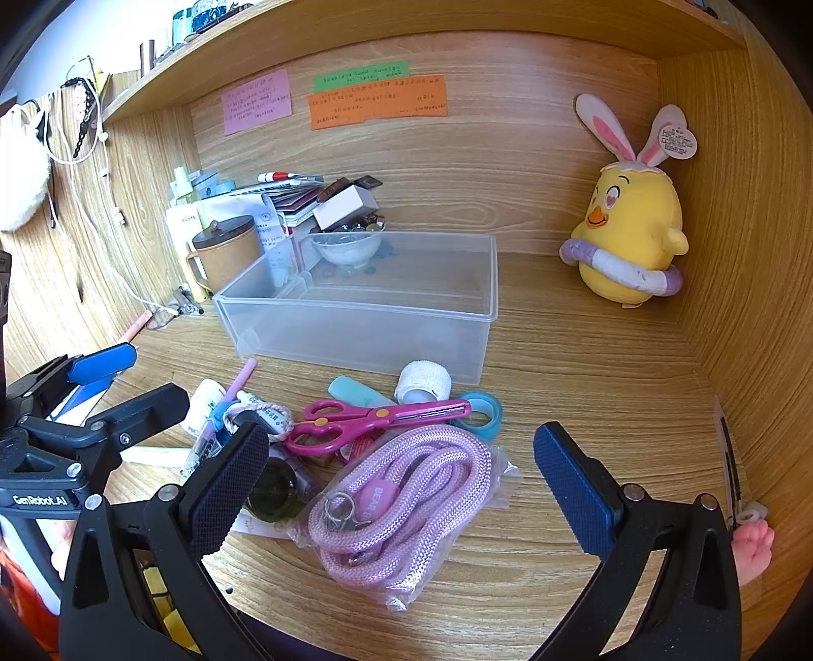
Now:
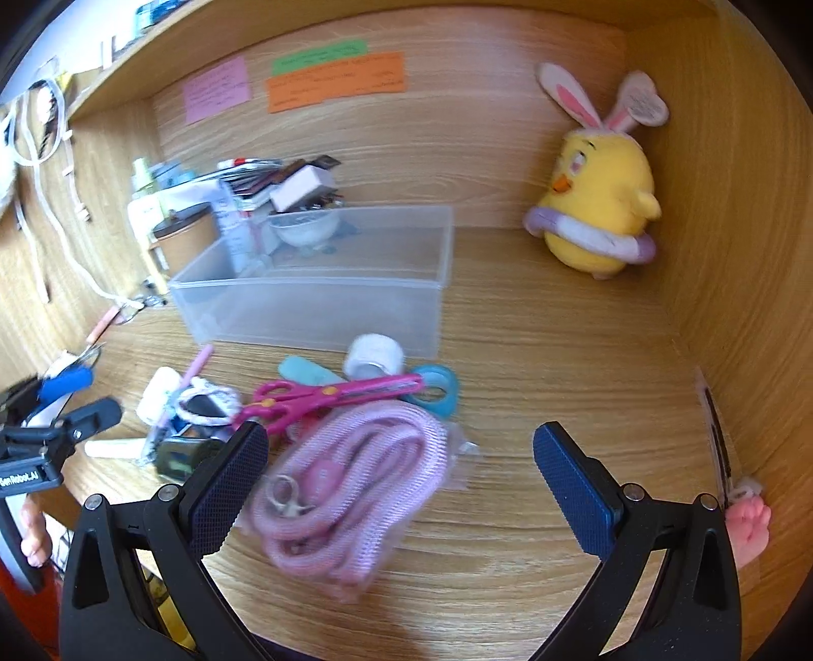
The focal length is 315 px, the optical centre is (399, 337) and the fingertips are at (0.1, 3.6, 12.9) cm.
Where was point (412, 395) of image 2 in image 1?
[460, 419]
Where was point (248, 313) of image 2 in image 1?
[293, 331]
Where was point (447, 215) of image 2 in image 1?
[490, 246]
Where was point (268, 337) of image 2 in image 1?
[313, 356]
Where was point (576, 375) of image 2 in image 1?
[605, 403]
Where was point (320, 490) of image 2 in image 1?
[374, 507]
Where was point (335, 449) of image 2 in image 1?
[389, 469]
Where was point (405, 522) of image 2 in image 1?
[453, 537]
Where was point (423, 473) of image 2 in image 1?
[470, 492]
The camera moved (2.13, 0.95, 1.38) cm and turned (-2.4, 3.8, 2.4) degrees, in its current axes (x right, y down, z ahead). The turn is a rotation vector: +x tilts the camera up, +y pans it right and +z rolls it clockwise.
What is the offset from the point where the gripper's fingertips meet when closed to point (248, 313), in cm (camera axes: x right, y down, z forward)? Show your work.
Match in image 1: (293, 331)
Lens distortion: too large to triangulate
Depth ≈ 24.7 cm
Right of the camera ≈ -13.0 cm
Down from the camera ≈ -2.1 cm
From the fingertips = (right, down, depth) - fingertips = (-13.0, -2.1, 24.7) - (0.1, 3.6, 12.9) = (-13.1, -5.7, 11.8) cm
Would the fingertips close on that exact spot? no
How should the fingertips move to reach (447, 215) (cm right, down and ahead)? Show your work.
Match in image 1: (490, 246)
Lens distortion: too large to triangulate
Depth ≈ 29.1 cm
Right of the camera ≈ 4.7 cm
Down from the camera ≈ -12.0 cm
From the fingertips = (right, down, depth) - fingertips = (4.7, -12.0, 29.1) - (0.1, 3.6, 12.9) = (4.6, -15.6, 16.2) cm
Would the fingertips close on that exact spot? no
